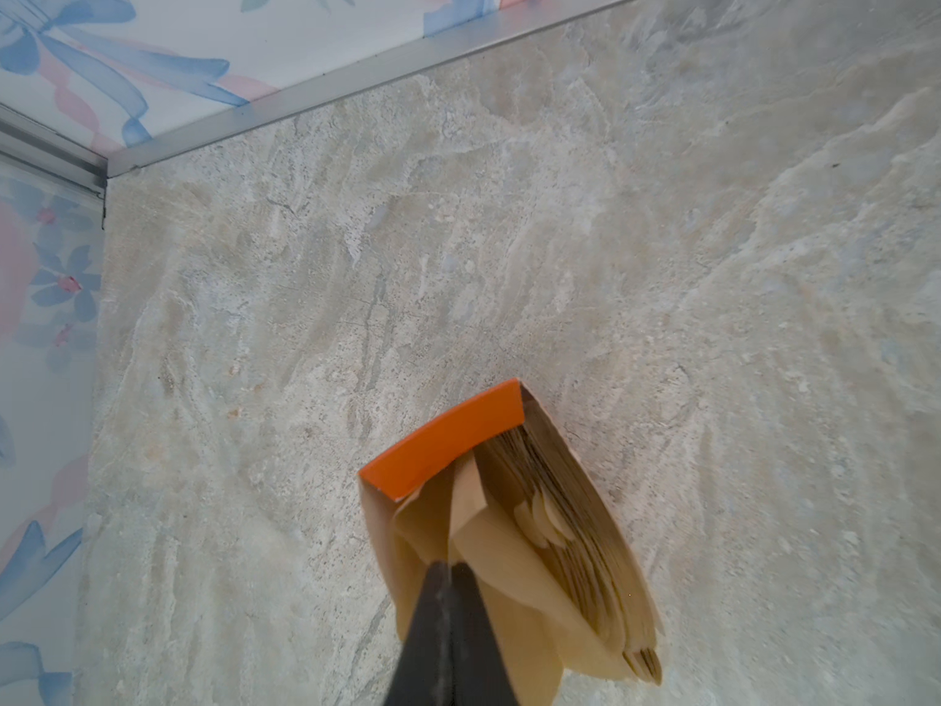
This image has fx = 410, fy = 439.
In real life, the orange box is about 4.9 cm long.
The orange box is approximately 1.3 cm in width.
